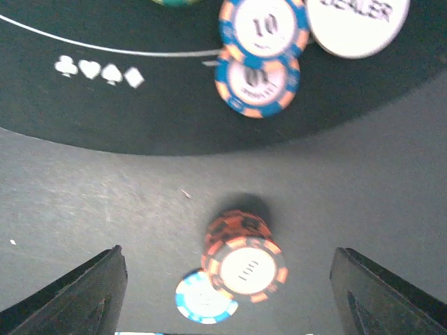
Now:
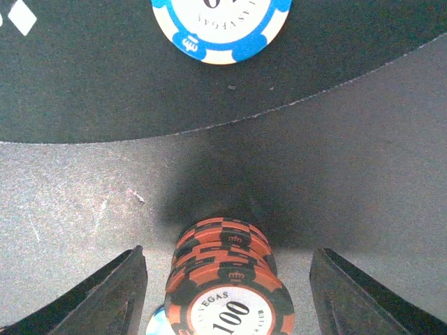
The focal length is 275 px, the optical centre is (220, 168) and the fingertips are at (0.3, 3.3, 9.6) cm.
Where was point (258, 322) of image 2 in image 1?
[265, 272]
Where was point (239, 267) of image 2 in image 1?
[257, 238]
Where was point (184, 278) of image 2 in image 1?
[221, 244]
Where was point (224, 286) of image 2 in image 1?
[247, 248]
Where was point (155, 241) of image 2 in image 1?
[192, 225]
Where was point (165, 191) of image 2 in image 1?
[205, 191]
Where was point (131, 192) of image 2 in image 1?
[182, 191]
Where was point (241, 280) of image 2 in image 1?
[258, 246]
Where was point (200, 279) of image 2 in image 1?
[233, 244]
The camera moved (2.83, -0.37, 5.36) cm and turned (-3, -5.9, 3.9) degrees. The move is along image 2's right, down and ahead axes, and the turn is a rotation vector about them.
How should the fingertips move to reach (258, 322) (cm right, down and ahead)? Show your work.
Same point in image 1: (265, 272)
Lens distortion: small
Without the rotation = (265, 272) rotated by (3, 5.9, -3.9) degrees = (300, 254)
Parallax in y = 254 − 322 = -68 px
Pixels from centre = 254 − 168 = 86 px
Depth = (focal length × move down − pixels from centre × move ahead) / parallax = (275 × (-0.37) − 86 × 5.36) / (-68) = (-101.75 − 460.96) / (-68) = -562.71 / (-68) = 8.3 cm
Right of the camera = (x − centre x) × depth / focal length = (258 − 220) × 8.3 / 275 = 1.1 cm
Down from the camera = (y − centre y) × depth / focal length = (322 − 168) × 8.3 / 275 = 4.6 cm
Offset = (right, down, depth) − fingertips = (1.1, 4.6, 8.3) − (0.3, 3.3, 9.6) = (0.8, 1.3, -1.3) cm
Between the fingers? yes
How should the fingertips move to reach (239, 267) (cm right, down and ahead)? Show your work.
Same point in image 1: (257, 238)
Lens distortion: small
Without the rotation = (257, 238) rotated by (3, 5.9, -3.9) degrees = (290, 220)
Parallax in x = 290 − 239 = 51 px
Pixels from centre = 290 − 220 = 70 px
Depth = (focal length × move right − pixels from centre × move ahead) / parallax = (275 × 2.83 − 70 × 5.36) / 51 = (778.25 − 375.2) / 51 = 403.05 / 51 = 7.9 cm
Right of the camera = (x − centre x) × depth / focal length = (239 − 220) × 7.9 / 275 = 0.5 cm
Down from the camera = (y − centre y) × depth / focal length = (267 − 168) × 7.9 / 275 = 2.8 cm
Offset = (right, down, depth) − fingertips = (0.5, 2.8, 7.9) − (0.3, 3.3, 9.6) = (0.2, -0.5, -1.7) cm
Between the fingers? maybe
